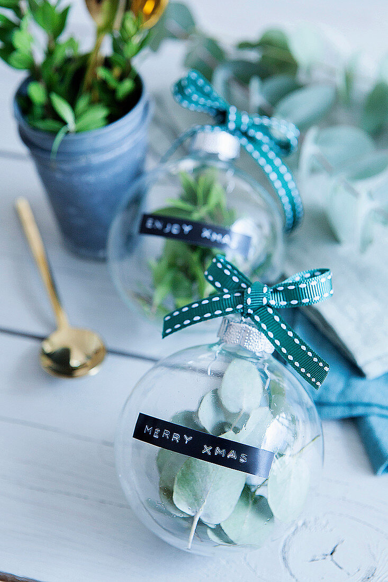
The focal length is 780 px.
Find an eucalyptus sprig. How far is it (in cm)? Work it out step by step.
Location: (228, 488)
Endpoints: (219, 543), (256, 367)
Span in the image = sqrt((256 - 219)^2 + (543 - 367)^2) = 180 px
Actual span: about 6.7 cm
Distance = focal length * actual span / span in the image = 780 * 6.7 / 180 = 29.0 cm
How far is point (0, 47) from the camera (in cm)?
36.3
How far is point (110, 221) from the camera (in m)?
0.416
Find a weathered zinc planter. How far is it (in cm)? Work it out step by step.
Location: (89, 173)
Endpoints: (68, 246), (141, 84)
Span in the image = sqrt((141 - 68)^2 + (246 - 84)^2) = 178 px
Actual span: about 8.8 cm
Distance = focal length * actual span / span in the image = 780 * 8.8 / 178 = 38.6 cm
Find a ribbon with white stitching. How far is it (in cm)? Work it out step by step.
Location: (262, 310)
Endpoints: (171, 312), (326, 362)
Span in the image = sqrt((326 - 171)^2 + (362 - 312)^2) = 163 px
Actual span: about 6.4 cm
Distance = focal length * actual span / span in the image = 780 * 6.4 / 163 = 30.6 cm
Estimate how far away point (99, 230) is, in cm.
41.6
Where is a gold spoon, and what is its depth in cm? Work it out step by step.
Location: (66, 337)
Endpoints: (19, 198), (79, 376)
Span in the image = sqrt((79 - 19)^2 + (376 - 198)^2) = 188 px
Actual span: about 9.3 cm
Distance = focal length * actual span / span in the image = 780 * 9.3 / 188 = 38.6 cm
